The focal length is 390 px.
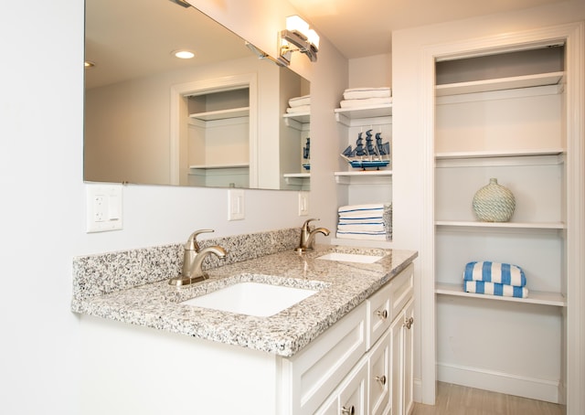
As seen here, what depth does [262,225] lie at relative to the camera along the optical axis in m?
1.75

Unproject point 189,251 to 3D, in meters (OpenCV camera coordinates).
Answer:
(-0.31, 0.13, 1.16)

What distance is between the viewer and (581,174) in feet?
6.50

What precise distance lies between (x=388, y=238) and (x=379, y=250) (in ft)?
1.65

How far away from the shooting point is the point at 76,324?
95 centimetres

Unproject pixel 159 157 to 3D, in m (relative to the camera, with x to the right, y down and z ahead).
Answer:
(-0.42, -0.16, 1.21)

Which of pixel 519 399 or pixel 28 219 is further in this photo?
pixel 519 399

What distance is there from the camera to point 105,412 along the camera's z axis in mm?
919

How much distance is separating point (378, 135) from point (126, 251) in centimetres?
195

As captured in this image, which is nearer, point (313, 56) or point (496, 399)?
point (313, 56)

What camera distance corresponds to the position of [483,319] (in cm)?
252

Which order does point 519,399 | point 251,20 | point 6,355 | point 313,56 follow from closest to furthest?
1. point 6,355
2. point 251,20
3. point 313,56
4. point 519,399

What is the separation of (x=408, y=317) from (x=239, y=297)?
35.9 inches

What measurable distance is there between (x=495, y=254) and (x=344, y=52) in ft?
5.49

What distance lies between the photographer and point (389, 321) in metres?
1.46

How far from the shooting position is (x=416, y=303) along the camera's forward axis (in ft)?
7.66

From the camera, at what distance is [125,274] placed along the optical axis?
1.04 metres

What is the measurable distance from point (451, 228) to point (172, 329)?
223 cm

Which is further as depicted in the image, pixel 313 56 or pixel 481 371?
pixel 481 371

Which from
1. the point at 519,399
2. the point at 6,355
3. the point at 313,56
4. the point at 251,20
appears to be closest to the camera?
the point at 6,355

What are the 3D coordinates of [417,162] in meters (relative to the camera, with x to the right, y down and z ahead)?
(0.75, -0.27, 2.32)

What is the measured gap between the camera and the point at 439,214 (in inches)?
102

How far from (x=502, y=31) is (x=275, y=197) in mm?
1580
